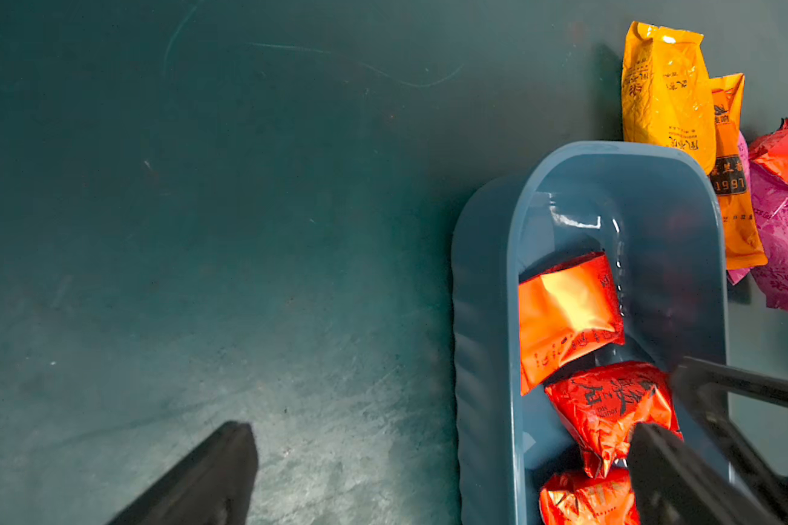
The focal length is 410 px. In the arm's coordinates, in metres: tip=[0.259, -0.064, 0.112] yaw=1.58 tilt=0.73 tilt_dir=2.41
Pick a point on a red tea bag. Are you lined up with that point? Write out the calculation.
Red tea bag: pixel (613, 398)
Where the gripper would land, going straight down: (326, 351)
Offset right in the picture ≈ 0.153 m
Offset up in the picture ≈ -0.037 m
Picture right, in the arm's axes = (cos(yaw), sin(yaw)) = (cos(1.58), sin(1.58)) = (-0.009, 1.000)
Picture up, in the arm's axes = (-sin(yaw), cos(yaw)) = (-1.000, -0.009)
Move = offset right × picture right + offset up × picture up = 0.153 × (-0.009, 1.000) + (-0.037) × (-1.000, -0.009) = (0.036, 0.153) m
New position = tip + move = (0.259, -0.064) + (0.036, 0.153) = (0.295, 0.089) m
Distance to move = √(0.036² + 0.153²) = 0.157 m
Lined up (within 0.02 m)? 0.157 ≥ 0.02, so no
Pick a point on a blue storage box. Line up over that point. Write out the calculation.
Blue storage box: pixel (625, 198)
Where the gripper would land, going straight down: (326, 351)
Offset right in the picture ≈ 0.178 m
Offset up in the picture ≈ 0.071 m
Picture right, in the arm's axes = (cos(yaw), sin(yaw)) = (cos(1.58), sin(1.58)) = (-0.009, 1.000)
Picture up, in the arm's axes = (-sin(yaw), cos(yaw)) = (-1.000, -0.009)
Move = offset right × picture right + offset up × picture up = 0.178 × (-0.009, 1.000) + 0.071 × (-1.000, -0.009) = (-0.073, 0.177) m
New position = tip + move = (0.259, -0.064) + (-0.073, 0.177) = (0.186, 0.113) m
Distance to move = √((-0.073)² + 0.177²) = 0.191 m
Already lined up (within 0.02 m)? 0.191 ≥ 0.02, so no
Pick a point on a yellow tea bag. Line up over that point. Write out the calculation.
Yellow tea bag: pixel (665, 72)
Where the gripper would land, going straight down: (326, 351)
Offset right in the picture ≈ 0.207 m
Offset up in the picture ≈ 0.149 m
Picture right, in the arm's axes = (cos(yaw), sin(yaw)) = (cos(1.58), sin(1.58)) = (-0.009, 1.000)
Picture up, in the arm's axes = (-sin(yaw), cos(yaw)) = (-1.000, -0.009)
Move = offset right × picture right + offset up × picture up = 0.207 × (-0.009, 1.000) + 0.149 × (-1.000, -0.009) = (-0.151, 0.206) m
New position = tip + move = (0.259, -0.064) + (-0.151, 0.206) = (0.108, 0.142) m
Distance to move = √((-0.151)² + 0.206²) = 0.255 m
Already lined up (within 0.02 m)? 0.255 ≥ 0.02, so no
